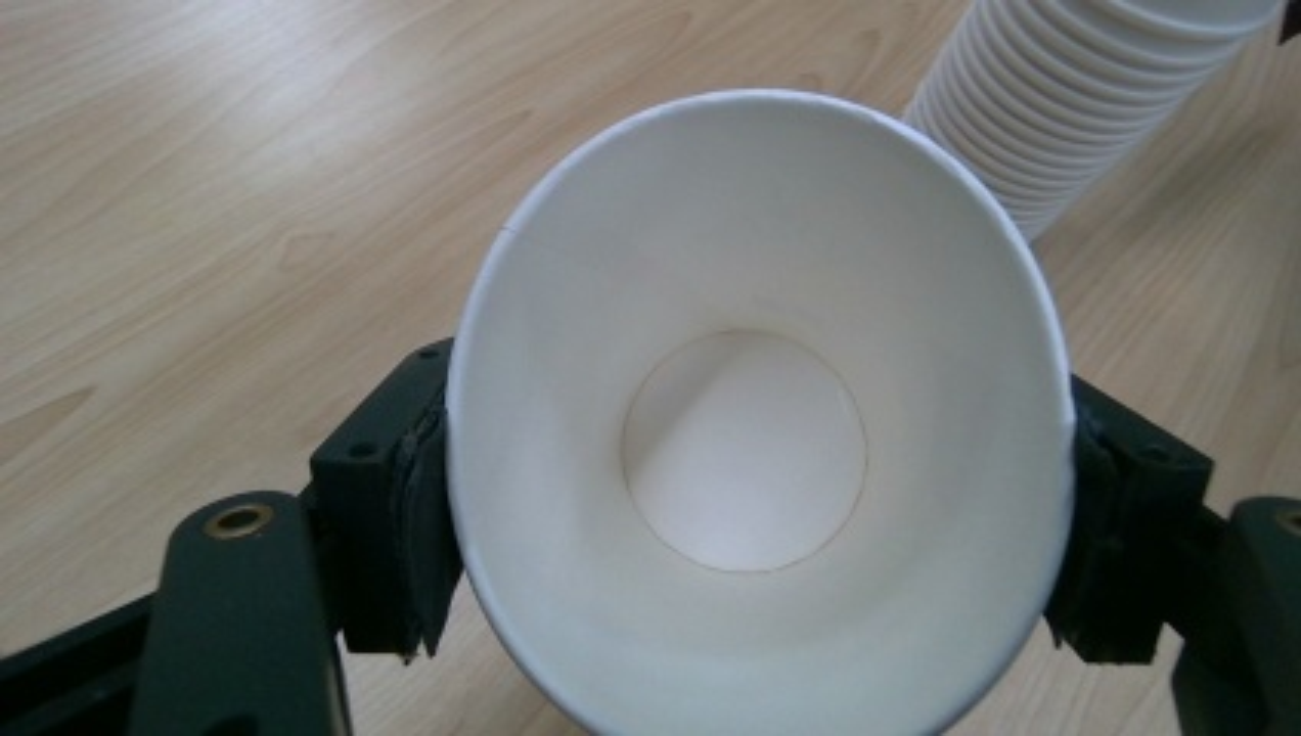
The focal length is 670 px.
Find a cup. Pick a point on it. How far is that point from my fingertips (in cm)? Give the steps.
Where the fingertips would meet: pixel (710, 380), depth ≈ 11.2 cm
Cup: pixel (759, 427), depth ≈ 12.2 cm
Ahead = object depth − fingertip depth = 12.2 − 11.2 = 1.0 cm
Right of the fingertips ≈ 1.0 cm
Down from the fingertips ≈ 0.9 cm
Distance = √(ahead² + right² + down²) = √(1.0² + 1.0² + 0.9²) = 1.7 cm
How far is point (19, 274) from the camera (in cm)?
20.8
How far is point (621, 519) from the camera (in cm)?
11.2
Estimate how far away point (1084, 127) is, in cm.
20.4
